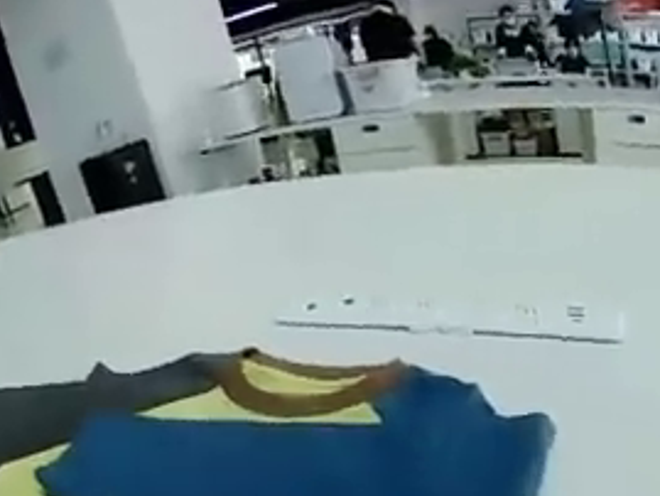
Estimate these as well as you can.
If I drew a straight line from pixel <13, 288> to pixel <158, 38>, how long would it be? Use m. 2.283 m
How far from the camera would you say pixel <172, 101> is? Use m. 2.734 m
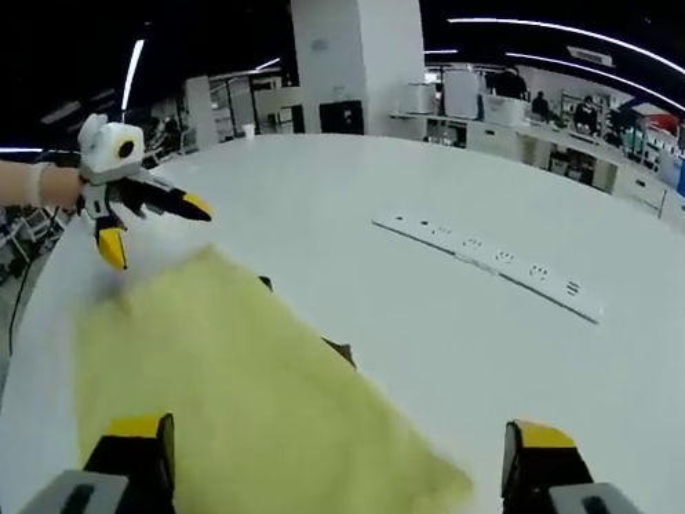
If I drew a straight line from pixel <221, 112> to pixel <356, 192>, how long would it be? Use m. 5.668 m
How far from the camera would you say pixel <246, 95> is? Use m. 4.819 m
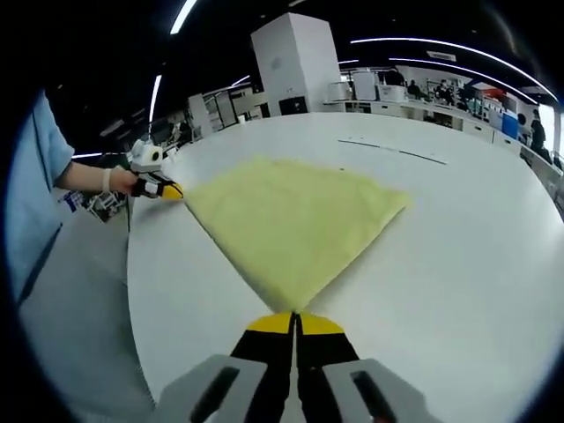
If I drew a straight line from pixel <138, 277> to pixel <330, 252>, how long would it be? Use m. 0.263 m
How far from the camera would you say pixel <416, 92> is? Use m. 3.135 m
